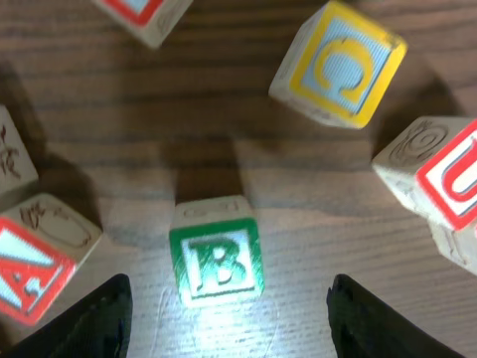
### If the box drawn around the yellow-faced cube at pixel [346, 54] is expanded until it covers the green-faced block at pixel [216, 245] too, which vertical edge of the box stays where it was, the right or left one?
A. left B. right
B

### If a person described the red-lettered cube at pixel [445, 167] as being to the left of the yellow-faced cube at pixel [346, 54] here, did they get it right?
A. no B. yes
A

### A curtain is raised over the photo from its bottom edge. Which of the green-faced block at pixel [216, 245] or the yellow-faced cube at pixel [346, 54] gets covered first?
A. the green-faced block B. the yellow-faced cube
A

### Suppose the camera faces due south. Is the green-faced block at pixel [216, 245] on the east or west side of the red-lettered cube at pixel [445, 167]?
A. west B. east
B

